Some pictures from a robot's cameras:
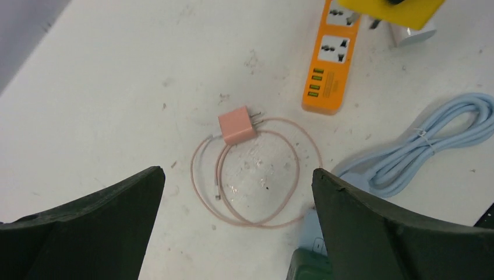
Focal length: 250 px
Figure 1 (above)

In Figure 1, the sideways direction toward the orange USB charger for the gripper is right.
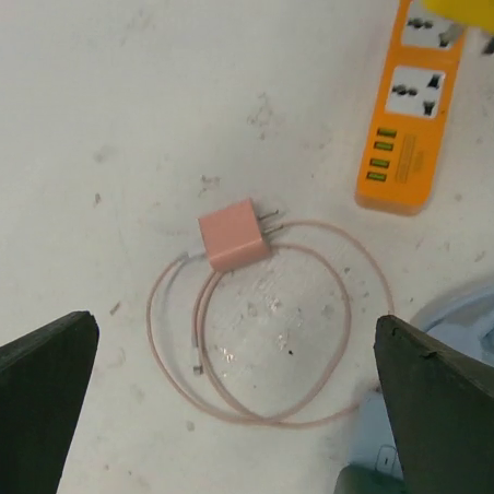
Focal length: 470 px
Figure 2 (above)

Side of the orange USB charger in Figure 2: right.
